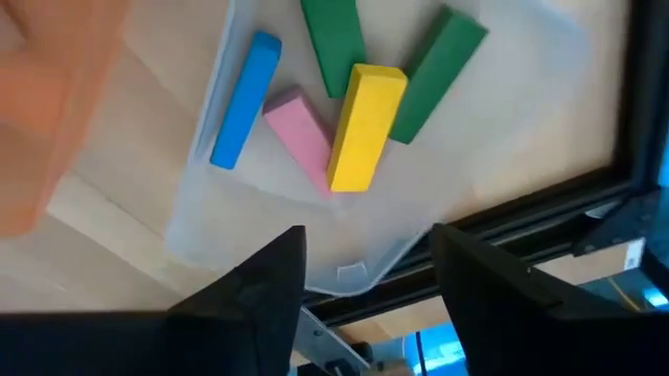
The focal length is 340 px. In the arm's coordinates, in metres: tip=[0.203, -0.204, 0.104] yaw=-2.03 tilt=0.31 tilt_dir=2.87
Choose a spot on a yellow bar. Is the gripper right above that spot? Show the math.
Yellow bar: at (364, 124)
Spot straight below the gripper: (345, 118)
Gap right in the image ≈ 0.010 m
Gap up in the image ≈ -0.004 m
Image right, in the arm's axes = (cos(yaw), sin(yaw)) = (cos(-2.03), sin(-2.03)) = (-0.443, -0.896)
Image up, in the arm's axes = (-sin(yaw), cos(yaw)) = (0.896, -0.443)
Move = gap right × image right + gap up × image up = 0.010 × (-0.443, -0.896) + (-0.004) × (0.896, -0.443) = (-0.008, -0.007) m
Goal = tip + move = (0.203, -0.204) + (-0.008, -0.007) = (0.195, -0.211) m
Distance to move = √((-0.008)² + (-0.007)²) = 0.011 m
Lined up (within 0.02 m)? 0.011 < 0.02, so yes
